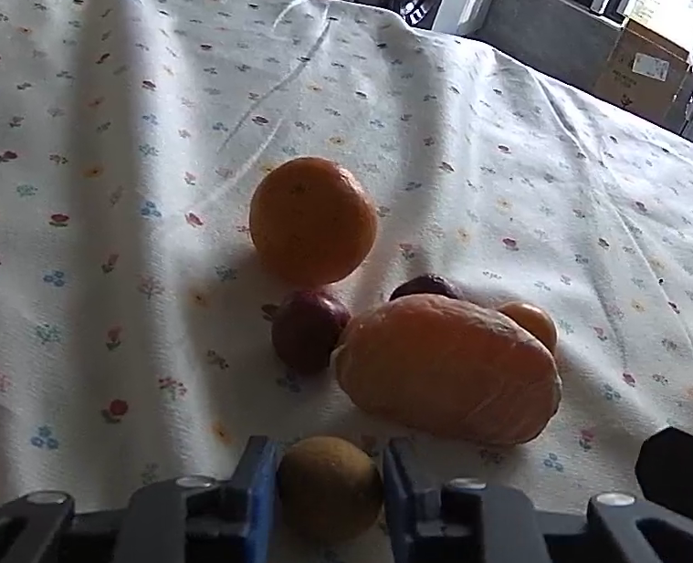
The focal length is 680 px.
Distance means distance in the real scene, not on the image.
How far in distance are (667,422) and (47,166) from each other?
0.833 feet

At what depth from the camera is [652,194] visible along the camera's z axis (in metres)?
0.38

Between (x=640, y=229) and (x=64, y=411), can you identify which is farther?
(x=640, y=229)

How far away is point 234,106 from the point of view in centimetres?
30.9

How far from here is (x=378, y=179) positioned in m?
0.29

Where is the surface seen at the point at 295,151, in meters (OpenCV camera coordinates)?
(-0.022, -0.057, 0.293)

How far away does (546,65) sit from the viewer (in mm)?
2615

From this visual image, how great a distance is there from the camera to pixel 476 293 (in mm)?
253

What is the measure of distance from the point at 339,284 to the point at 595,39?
2604 mm

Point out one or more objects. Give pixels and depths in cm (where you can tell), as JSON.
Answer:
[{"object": "small orange fruit", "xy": [530, 322]}, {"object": "small brown round fruit", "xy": [330, 486], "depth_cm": 13.0}, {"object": "dark red fruit", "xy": [310, 326], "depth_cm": 19.4}]

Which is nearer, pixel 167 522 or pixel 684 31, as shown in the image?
pixel 167 522

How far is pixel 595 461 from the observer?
0.21m

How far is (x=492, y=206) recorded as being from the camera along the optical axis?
0.31 meters

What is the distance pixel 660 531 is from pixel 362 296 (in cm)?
15.8

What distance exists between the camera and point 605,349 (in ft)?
0.84

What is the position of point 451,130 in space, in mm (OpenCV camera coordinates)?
(54, -77, 339)

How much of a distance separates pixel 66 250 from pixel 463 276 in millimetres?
146
